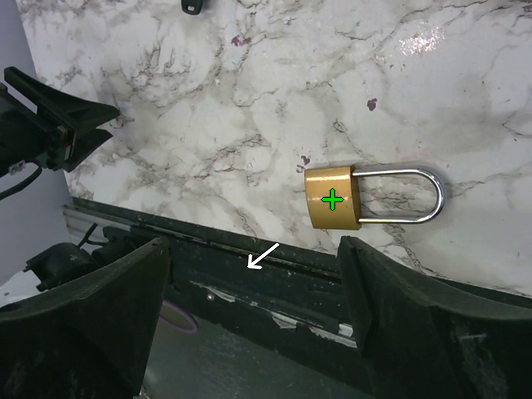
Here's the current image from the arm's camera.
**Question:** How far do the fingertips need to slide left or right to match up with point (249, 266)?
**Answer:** 1.7 centimetres to the left

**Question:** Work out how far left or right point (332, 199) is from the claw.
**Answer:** 6.2 centimetres to the right

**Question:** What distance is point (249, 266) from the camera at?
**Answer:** 40.2 centimetres

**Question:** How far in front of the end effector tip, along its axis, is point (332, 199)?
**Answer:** 10.1 centimetres

